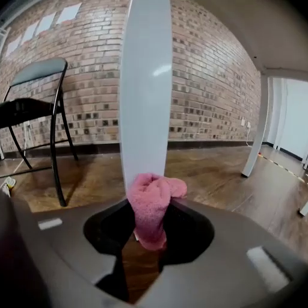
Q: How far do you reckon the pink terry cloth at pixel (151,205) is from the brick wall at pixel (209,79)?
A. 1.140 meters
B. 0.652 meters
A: A.
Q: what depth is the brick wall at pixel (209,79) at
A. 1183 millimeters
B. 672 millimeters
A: B.
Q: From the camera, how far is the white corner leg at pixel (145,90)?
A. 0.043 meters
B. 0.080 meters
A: B.
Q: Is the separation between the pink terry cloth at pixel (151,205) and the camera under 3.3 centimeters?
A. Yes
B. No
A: B.
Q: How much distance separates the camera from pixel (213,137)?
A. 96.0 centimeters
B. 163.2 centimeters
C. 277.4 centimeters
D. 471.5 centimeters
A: A.
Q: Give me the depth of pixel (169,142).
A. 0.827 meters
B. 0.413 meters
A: A.
